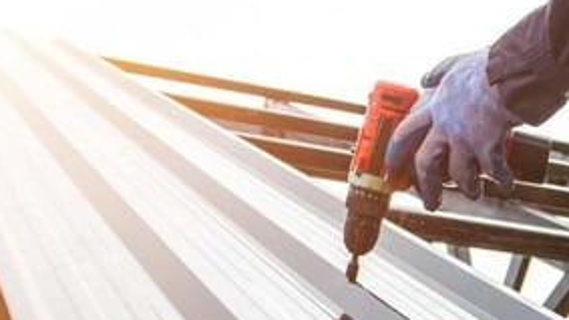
[request] Straight-line distance, the cordless screwdriver at x=374, y=170 to the white work glove at x=455, y=131?
[reply] Around 0.095m.
[request] Straight-line distance, the spot at x=515, y=109 to the spot at x=499, y=147?
[reply] Around 0.046m.
[request] Straight-line distance, the spot at x=395, y=107 to the spot at x=555, y=57?
[reply] Around 0.186m.
